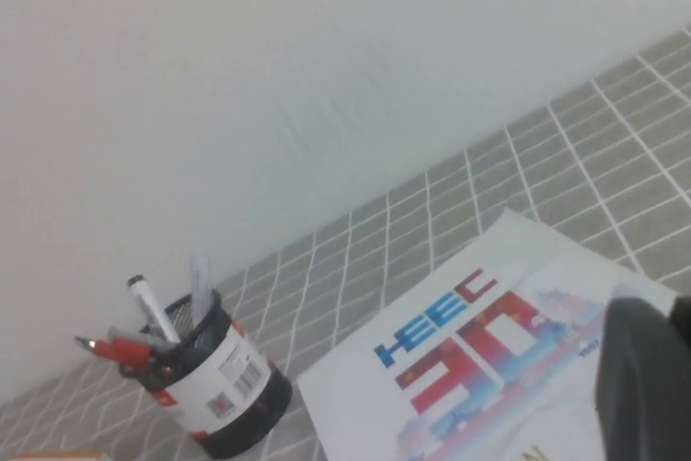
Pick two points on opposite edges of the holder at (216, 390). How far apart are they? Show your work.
True span ≈ 7.4 cm
Opposite edges: (174, 416), (245, 339)
Span in pixels = √((245 − 174)² + (416 − 339)²) = 105 px
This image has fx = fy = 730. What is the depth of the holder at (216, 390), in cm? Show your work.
Depth = focal length × true span ÷ span in pixels = 730 × 7.4 ÷ 105 = 51.4 cm
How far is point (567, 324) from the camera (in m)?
0.422
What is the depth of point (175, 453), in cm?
60.6
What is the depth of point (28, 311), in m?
0.912
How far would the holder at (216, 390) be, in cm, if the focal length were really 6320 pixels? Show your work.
Depth = focal length × true span ÷ span in pixels = 6320 × 7.4 ÷ 105 = 445.4 cm
